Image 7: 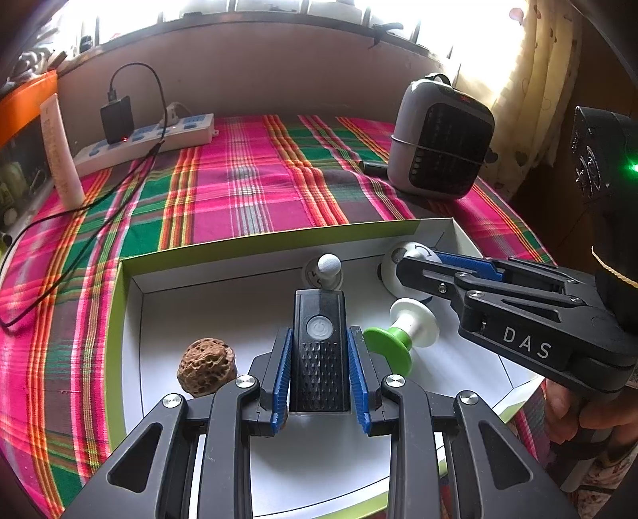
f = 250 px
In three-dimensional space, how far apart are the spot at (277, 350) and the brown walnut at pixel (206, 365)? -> 0.033 meters
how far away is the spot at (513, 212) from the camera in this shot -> 0.309 meters
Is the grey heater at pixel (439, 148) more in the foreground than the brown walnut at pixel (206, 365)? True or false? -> False
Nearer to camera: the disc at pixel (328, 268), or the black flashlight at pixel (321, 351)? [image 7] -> The black flashlight
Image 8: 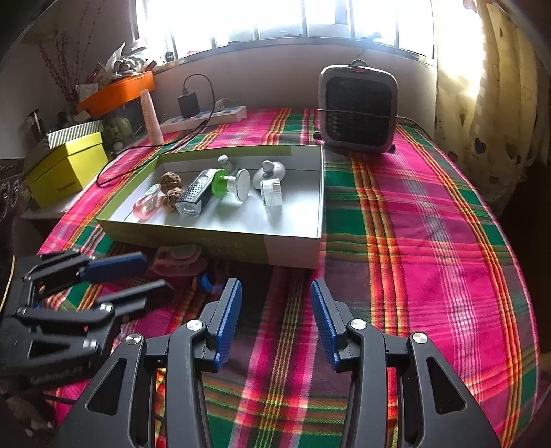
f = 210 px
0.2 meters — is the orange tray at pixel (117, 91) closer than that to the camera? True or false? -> False
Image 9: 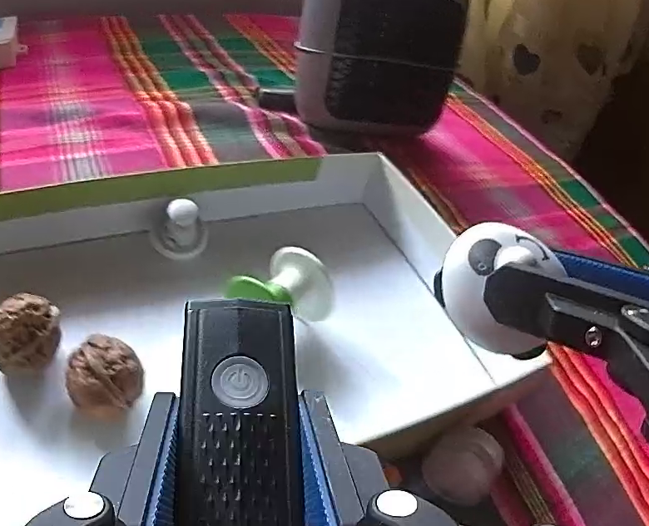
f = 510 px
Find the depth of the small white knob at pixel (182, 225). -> 0.213 meters
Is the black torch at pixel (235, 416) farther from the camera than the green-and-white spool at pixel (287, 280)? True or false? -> False
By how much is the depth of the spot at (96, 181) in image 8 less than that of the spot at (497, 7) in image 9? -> 0.366 meters
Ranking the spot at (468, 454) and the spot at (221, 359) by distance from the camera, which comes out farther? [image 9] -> The spot at (468, 454)
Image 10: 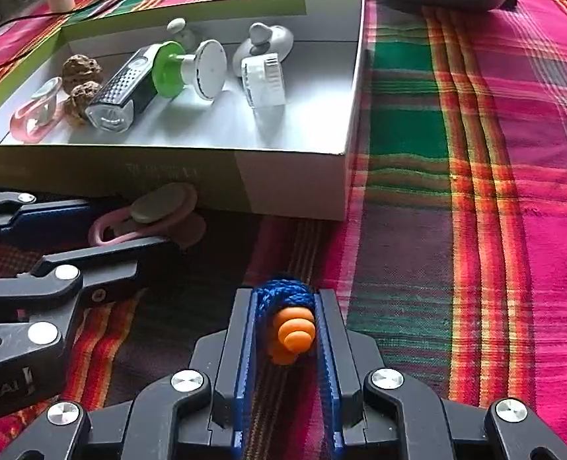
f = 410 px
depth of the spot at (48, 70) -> 0.262 meters
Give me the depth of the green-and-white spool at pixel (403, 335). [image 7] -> 0.117 meters
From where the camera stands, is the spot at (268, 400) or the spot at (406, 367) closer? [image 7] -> The spot at (268, 400)
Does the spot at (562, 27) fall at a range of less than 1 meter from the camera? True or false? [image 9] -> True
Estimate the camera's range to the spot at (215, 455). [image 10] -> 0.069 meters
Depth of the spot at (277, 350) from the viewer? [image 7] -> 0.096 meters
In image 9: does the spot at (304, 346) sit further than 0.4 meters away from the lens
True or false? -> False
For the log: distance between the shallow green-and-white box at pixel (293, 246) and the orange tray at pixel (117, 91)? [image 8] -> 0.646 meters
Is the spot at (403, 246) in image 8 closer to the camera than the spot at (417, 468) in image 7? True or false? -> False
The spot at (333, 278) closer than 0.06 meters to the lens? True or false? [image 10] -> False
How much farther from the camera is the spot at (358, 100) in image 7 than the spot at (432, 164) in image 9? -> 0.076 meters
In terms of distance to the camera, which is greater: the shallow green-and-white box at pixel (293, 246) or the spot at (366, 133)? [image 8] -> The spot at (366, 133)
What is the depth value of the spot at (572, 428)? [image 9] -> 0.220 meters
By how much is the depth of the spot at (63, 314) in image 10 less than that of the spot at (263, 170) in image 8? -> 0.132 meters
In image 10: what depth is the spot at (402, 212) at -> 0.157 meters
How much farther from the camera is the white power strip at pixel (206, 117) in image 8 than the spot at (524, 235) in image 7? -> 0.183 meters
